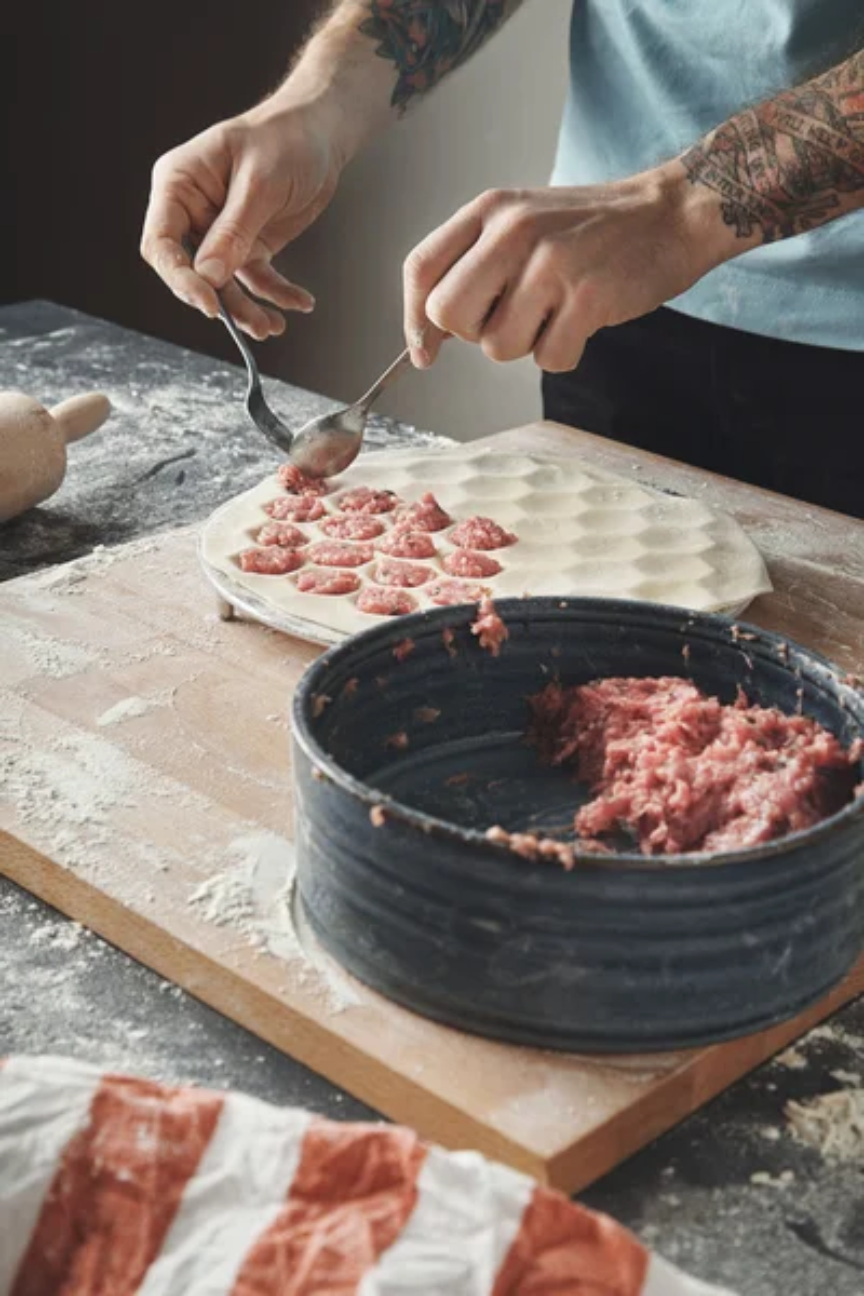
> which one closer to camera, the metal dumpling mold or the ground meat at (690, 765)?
the ground meat
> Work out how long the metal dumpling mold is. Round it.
about 0.26m
